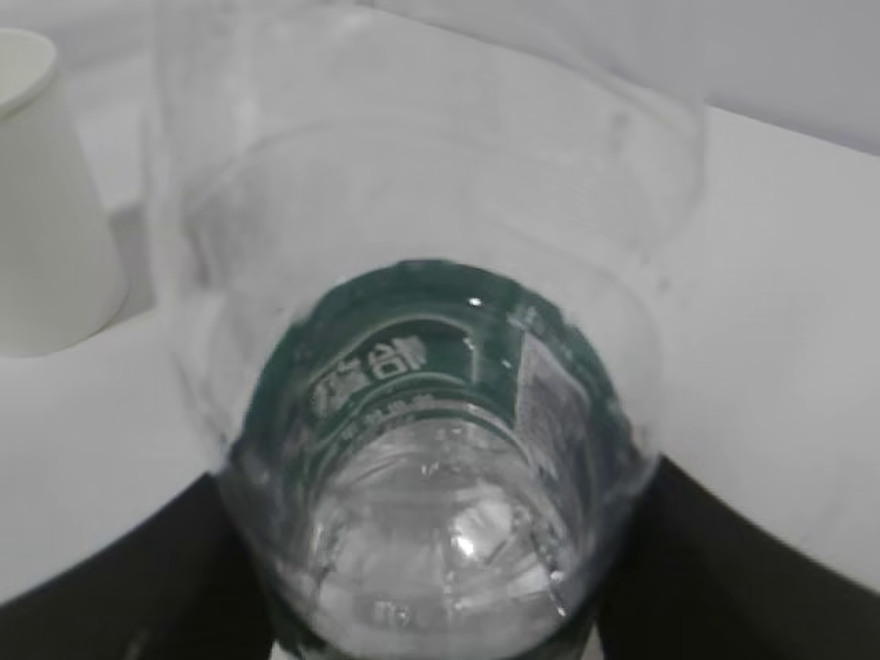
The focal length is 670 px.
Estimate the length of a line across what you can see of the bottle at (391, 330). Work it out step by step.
Real size ≈ 17.3 cm
Endpoints: (168, 330), (657, 330)
Apparent size = 657 − 168 = 489 px
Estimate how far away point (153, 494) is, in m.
0.191
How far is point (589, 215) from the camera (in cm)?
28.6
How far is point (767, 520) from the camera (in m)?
0.178
